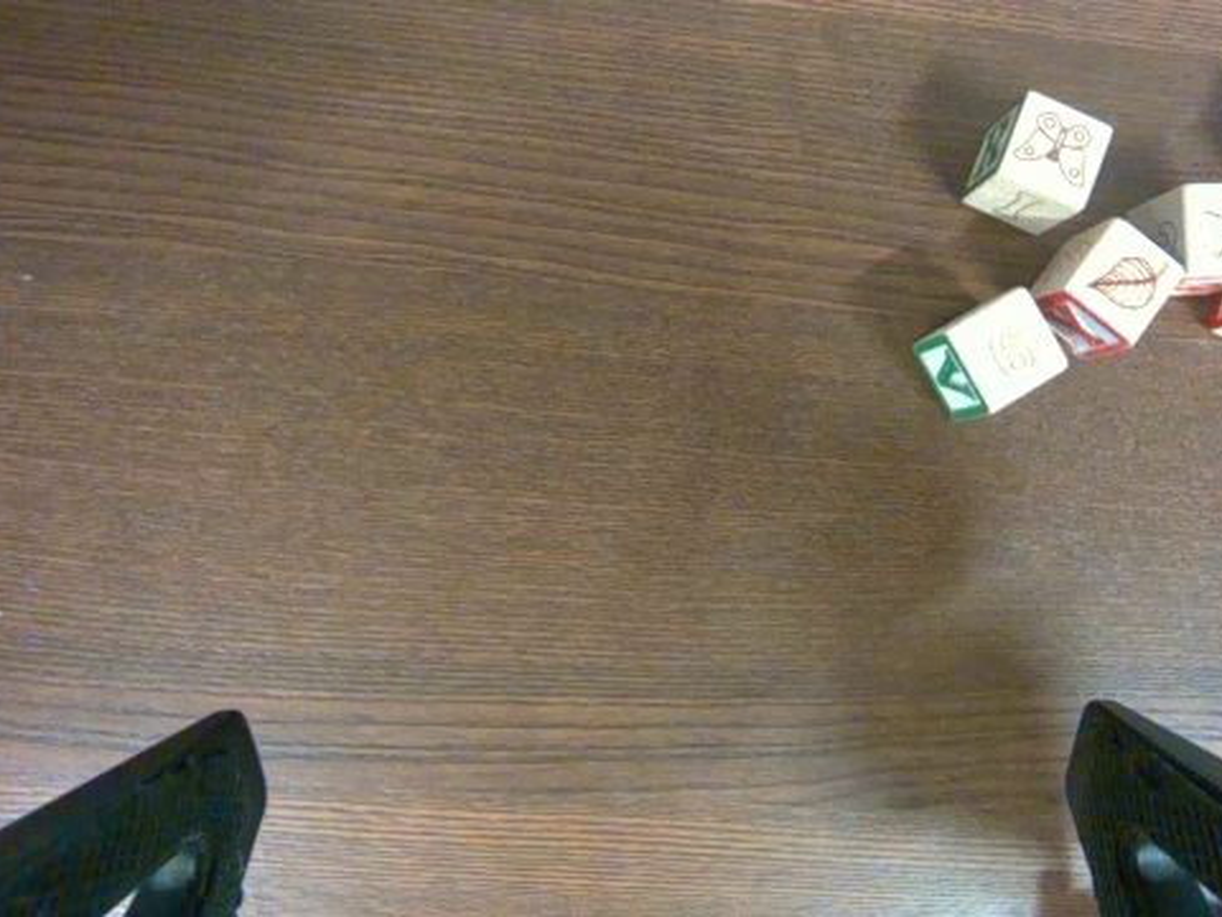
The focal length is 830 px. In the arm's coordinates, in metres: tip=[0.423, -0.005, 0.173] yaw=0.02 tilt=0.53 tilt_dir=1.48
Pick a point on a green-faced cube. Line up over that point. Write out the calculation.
Green-faced cube: at (994, 355)
Going straight down, the gripper lands at: (633, 598)
Offset right in the image ~ 0.110 m
Offset up in the image ~ 0.078 m
Image right, in the arm's axes = (cos(yaw), sin(yaw)) = (cos(0.02), sin(0.02)) = (1.000, 0.020)
Image up, in the arm's axes = (-sin(yaw), cos(yaw)) = (-0.020, 1.000)
Move = offset right * image right + offset up * image up = 0.110 * (1.000, 0.020) + 0.078 * (-0.020, 1.000) = (0.108, 0.080) m
New position = tip + move = (0.423, -0.005) + (0.108, 0.080) = (0.531, 0.075) m
Distance to move = sqrt(0.108**2 + 0.080**2) = 0.134 m
Lined up before the move (within 0.02 m)? 0.134 >= 0.02, so no
